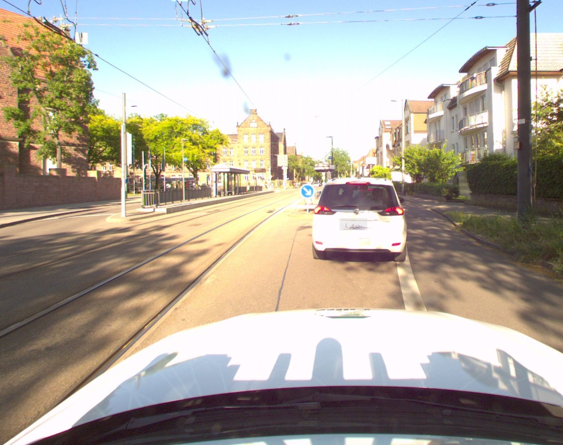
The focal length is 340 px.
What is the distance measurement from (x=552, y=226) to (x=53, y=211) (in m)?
24.4

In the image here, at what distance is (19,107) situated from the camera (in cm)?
3731

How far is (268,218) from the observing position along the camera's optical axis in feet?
49.1

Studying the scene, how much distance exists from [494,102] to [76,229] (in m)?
25.3

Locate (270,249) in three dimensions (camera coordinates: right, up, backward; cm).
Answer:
(-17, -57, -810)

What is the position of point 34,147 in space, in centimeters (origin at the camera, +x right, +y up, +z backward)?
(-2450, 785, -3849)

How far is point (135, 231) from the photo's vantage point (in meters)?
12.5

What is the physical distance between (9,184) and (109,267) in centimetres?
2086

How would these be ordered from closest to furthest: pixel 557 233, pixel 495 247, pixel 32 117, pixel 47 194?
1. pixel 557 233
2. pixel 495 247
3. pixel 47 194
4. pixel 32 117

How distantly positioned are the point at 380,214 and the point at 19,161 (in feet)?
138

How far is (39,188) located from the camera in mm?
26012

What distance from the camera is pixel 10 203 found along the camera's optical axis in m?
23.5

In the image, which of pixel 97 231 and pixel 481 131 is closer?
pixel 97 231

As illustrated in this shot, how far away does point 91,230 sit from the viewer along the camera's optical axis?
13.0 metres

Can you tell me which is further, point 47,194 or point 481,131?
point 47,194

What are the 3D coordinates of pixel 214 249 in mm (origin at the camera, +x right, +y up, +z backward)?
(-1474, -577, -8474)

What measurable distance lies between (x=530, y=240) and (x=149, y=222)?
1372cm

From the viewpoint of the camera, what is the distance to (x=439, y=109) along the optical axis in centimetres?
3474

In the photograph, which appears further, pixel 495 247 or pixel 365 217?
pixel 495 247

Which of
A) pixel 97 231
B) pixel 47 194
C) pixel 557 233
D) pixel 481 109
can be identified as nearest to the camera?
pixel 557 233

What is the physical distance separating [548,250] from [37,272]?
9.31 metres

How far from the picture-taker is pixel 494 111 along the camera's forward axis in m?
21.6

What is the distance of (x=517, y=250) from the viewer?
633 cm
